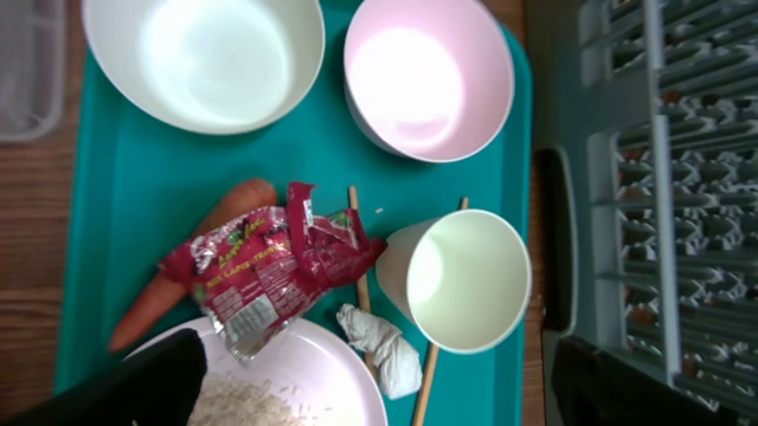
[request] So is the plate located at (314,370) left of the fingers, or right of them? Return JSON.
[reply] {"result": "left"}
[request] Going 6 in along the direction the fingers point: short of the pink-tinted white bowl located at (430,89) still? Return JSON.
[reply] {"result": true}
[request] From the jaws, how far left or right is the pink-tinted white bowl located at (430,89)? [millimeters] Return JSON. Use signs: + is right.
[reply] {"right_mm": 38}
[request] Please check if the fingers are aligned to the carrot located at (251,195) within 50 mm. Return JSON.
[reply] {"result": false}
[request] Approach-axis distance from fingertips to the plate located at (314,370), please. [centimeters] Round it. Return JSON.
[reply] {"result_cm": 11}
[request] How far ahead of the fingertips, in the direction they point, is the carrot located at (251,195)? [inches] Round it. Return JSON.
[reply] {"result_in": 5}
